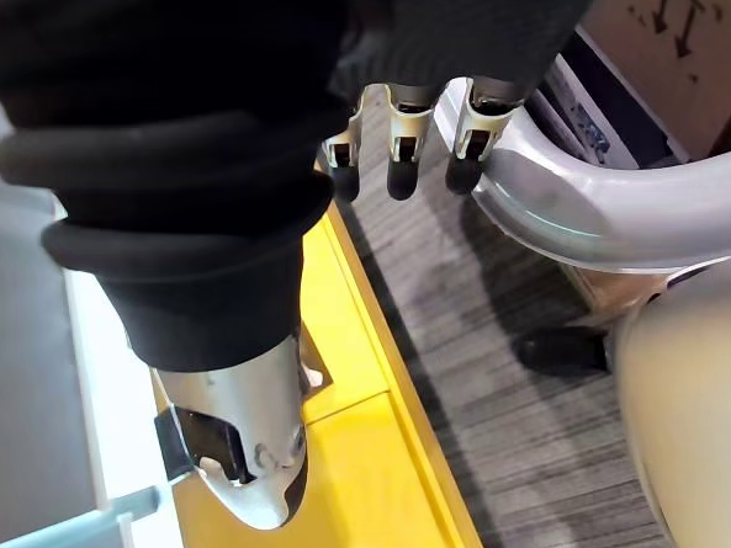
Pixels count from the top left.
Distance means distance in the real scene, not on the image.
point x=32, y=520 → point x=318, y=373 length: 72 cm.
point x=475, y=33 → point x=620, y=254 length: 8 cm.
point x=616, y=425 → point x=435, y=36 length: 61 cm.
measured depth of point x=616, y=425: 52 cm.
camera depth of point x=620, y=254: 11 cm.
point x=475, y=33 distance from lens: 7 cm.
